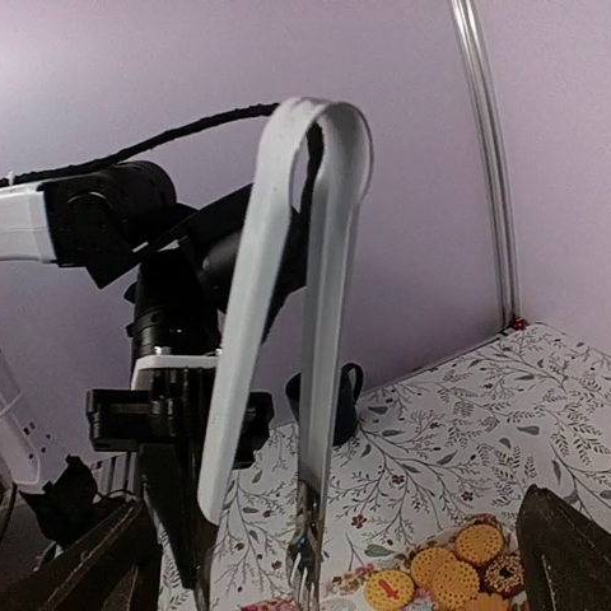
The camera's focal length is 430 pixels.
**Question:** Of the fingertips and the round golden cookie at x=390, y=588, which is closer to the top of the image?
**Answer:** The fingertips

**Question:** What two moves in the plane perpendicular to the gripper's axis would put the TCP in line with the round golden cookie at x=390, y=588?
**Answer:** Right by 5.3 centimeters, down by 30.6 centimeters

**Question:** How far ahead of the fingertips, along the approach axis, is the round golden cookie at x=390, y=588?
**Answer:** 13.8 centimeters

